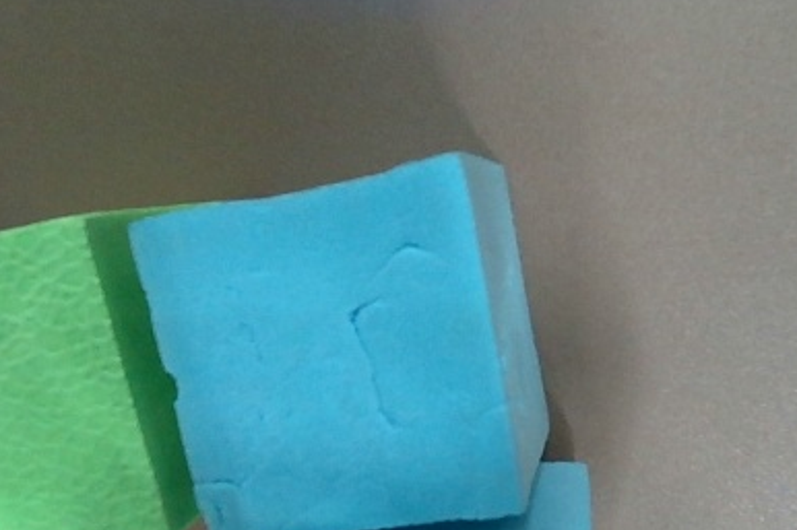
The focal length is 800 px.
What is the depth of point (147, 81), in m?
0.191
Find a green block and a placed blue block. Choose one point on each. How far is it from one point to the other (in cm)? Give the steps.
Green block: pixel (3, 392), depth: about 13.9 cm
Placed blue block: pixel (341, 324), depth: about 13.5 cm
Gap across the image: about 6.2 cm
Depth gap = 13.9 - 13.5 = 0.4 cm
Straight-line distance = sqrt(gap across the image^2 + depth gap^2) = sqrt(6.2^2 + 0.4^2) = 6.2 cm
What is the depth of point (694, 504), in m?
0.194
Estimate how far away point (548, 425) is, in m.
0.190
